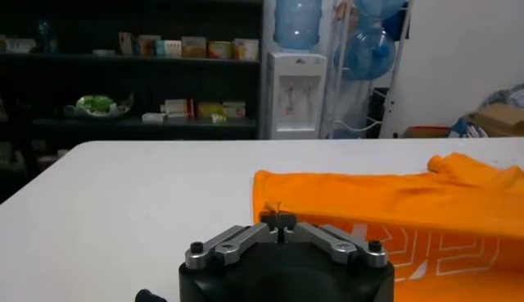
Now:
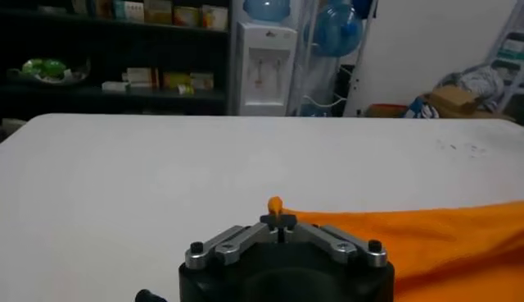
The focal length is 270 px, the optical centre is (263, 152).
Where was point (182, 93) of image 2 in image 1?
[215, 121]
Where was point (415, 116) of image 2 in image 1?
[459, 137]
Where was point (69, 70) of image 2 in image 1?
[114, 104]
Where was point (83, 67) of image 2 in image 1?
[127, 101]
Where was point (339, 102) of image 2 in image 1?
[374, 125]
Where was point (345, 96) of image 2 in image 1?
[380, 119]
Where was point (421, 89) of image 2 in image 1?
[463, 109]
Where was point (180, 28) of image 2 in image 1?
[214, 60]
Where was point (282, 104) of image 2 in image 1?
[314, 129]
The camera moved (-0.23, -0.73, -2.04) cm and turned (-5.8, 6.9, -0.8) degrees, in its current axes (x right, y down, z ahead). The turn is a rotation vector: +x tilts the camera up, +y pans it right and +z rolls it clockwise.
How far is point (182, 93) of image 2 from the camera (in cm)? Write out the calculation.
In image 1: (215, 121)
Lens distortion: small
With the camera's turn undone = (215, 121) rotated by (5.8, -6.9, 0.8) degrees = (180, 91)
Parallax in x = 180 - 182 = -2 px, too small to triangulate
Estimated depth: about 159.7 cm
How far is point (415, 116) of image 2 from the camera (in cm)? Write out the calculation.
In image 1: (459, 137)
Lens distortion: small
With the camera's turn undone = (459, 137) rotated by (5.8, -6.9, 0.8) degrees = (415, 114)
Parallax in y = 114 - 116 = -2 px, too small to triangulate
Estimated depth: about 203.3 cm
